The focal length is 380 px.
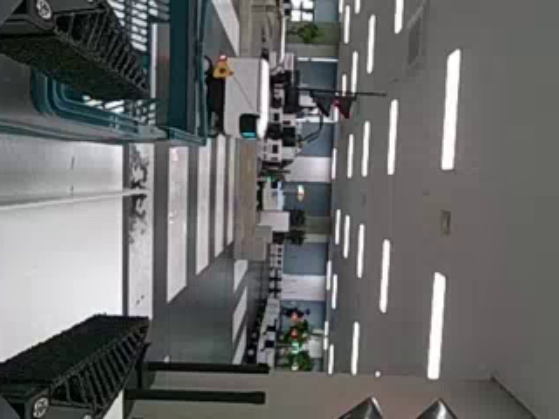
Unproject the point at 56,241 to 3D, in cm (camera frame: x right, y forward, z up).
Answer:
(-25.8, 44.5, -3.8)

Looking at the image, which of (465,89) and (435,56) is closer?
(465,89)

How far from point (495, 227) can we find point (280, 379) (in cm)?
214.0

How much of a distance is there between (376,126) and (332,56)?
19.049ft

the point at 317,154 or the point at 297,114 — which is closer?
the point at 297,114

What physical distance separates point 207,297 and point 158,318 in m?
1.70

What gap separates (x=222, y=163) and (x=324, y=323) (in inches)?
365.24

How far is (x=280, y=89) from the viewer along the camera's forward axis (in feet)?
28.51

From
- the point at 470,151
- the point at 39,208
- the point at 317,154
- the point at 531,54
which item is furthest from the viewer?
the point at 317,154

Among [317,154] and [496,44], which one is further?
[317,154]

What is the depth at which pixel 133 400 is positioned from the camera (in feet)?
8.19

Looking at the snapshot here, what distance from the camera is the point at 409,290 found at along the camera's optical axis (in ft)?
17.15

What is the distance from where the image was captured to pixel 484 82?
10.983ft

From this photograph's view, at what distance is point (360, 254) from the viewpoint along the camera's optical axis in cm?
858.9

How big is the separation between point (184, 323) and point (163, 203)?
54.53 inches

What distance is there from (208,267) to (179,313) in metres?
1.16

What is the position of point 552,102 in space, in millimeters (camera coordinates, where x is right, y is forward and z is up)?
(1807, 2426, 711)

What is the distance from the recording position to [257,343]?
29.597ft

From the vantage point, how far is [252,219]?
25.075 ft

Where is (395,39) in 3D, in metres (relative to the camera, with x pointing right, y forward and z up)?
(1.997, 6.406, 2.929)

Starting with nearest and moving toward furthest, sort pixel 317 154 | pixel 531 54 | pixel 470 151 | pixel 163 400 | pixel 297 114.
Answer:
pixel 163 400, pixel 531 54, pixel 470 151, pixel 297 114, pixel 317 154

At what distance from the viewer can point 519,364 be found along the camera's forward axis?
2664 millimetres

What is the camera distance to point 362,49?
9.22m
